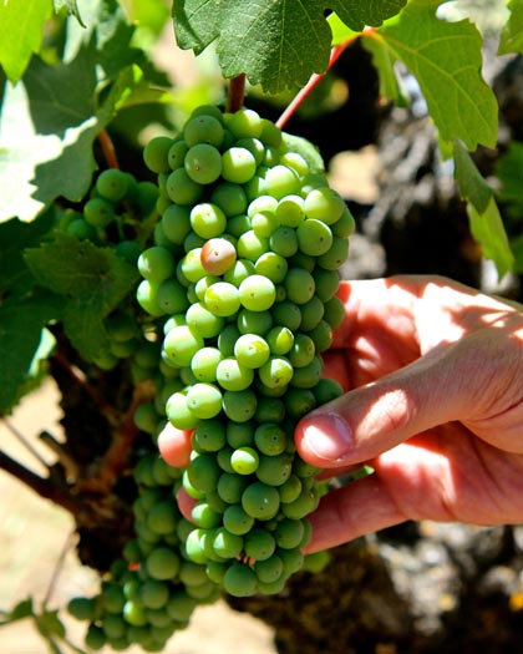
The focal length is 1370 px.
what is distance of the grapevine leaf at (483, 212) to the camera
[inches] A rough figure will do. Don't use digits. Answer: Nineteen inches.
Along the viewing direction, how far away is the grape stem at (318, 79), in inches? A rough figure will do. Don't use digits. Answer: Nineteen inches.
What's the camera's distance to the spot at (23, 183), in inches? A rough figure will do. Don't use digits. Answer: Nineteen inches.
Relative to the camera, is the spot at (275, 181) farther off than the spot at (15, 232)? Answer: Nope.
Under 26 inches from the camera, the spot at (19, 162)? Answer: Yep.
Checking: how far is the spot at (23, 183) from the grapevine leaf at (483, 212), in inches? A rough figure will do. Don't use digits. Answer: Six inches.
